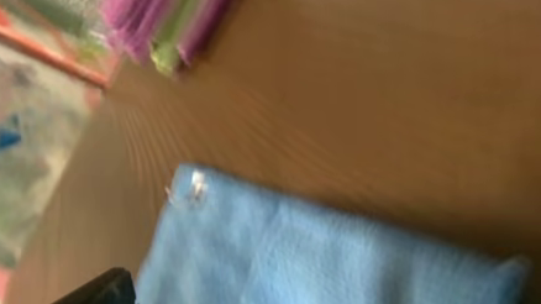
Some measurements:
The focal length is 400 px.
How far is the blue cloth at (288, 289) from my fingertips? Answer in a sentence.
Distance from the claw tips to the blue cloth is estimated at 9.4 centimeters.

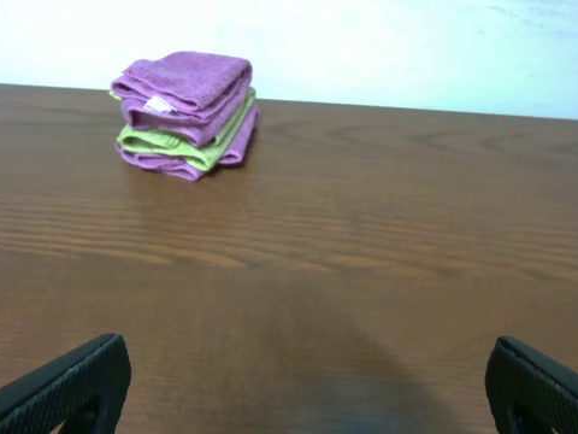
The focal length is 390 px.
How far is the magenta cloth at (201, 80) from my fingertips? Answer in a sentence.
Distance from the claw tips to the magenta cloth at (201, 80) is estimated at 36.5 centimeters.

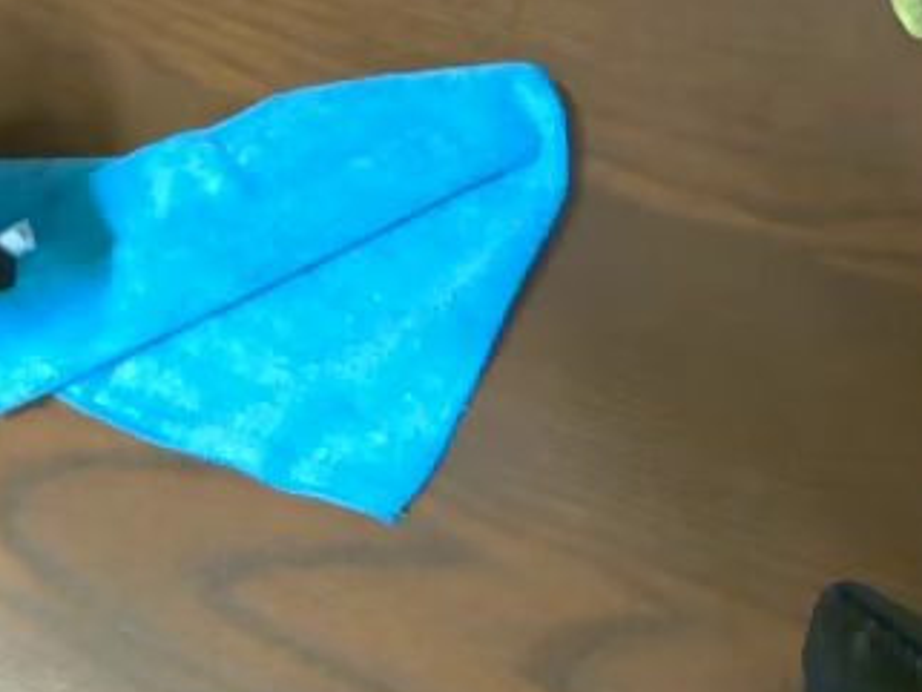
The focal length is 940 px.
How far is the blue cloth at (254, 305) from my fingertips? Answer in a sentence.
Distance from the claw tips to the blue cloth is estimated at 32.8 centimeters.

